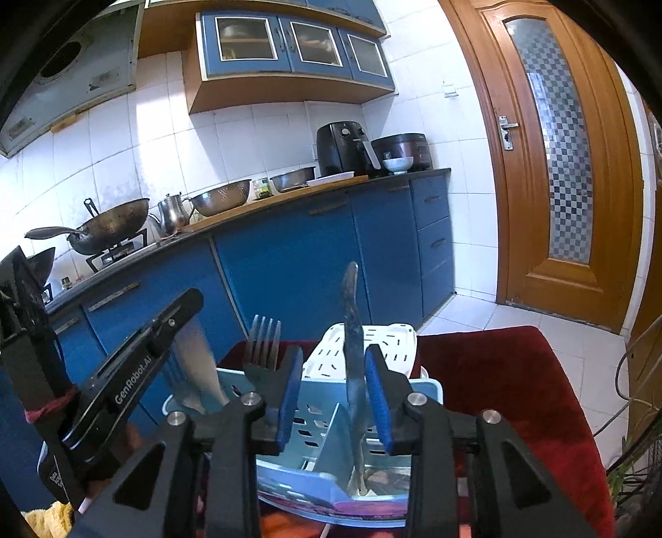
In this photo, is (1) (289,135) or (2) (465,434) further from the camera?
(1) (289,135)

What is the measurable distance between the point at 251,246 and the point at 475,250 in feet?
4.112

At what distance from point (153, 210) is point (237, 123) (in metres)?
0.563

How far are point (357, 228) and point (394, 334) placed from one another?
0.658 meters

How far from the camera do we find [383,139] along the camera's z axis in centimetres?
113.7

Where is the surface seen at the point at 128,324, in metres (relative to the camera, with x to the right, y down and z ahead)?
(-0.485, 0.088, 0.457)

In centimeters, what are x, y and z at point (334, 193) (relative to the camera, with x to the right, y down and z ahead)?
(0.8, -30.1, 77.9)

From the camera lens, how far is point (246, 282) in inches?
25.67

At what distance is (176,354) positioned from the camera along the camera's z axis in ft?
0.506

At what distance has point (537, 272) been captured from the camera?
103.6 centimetres

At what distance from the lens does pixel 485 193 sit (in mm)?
1115

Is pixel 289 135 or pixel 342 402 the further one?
pixel 289 135

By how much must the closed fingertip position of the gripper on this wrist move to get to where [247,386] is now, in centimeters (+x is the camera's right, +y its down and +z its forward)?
(-6.9, 4.3, 5.5)

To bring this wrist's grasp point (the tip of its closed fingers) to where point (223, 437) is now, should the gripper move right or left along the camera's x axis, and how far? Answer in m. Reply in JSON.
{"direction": "left", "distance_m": 0.032}

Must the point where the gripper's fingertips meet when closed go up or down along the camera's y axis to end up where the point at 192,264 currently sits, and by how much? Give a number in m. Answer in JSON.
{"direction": "up", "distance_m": 0.093}

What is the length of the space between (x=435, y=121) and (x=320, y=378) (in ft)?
4.898

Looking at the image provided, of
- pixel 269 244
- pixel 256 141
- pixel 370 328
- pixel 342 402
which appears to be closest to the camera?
pixel 342 402

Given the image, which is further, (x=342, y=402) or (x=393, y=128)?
(x=393, y=128)

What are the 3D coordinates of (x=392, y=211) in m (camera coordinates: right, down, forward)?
(0.243, -0.309, 0.978)

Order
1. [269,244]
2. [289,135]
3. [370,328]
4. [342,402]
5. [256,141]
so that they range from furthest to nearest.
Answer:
[289,135], [256,141], [269,244], [370,328], [342,402]

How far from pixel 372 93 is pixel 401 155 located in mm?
498

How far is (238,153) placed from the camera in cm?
101.1

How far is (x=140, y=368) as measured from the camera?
0.092 metres

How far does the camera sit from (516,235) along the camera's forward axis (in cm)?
106.6

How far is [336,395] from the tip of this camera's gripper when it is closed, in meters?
0.047

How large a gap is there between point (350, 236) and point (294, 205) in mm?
244

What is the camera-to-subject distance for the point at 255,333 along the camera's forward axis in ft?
0.560
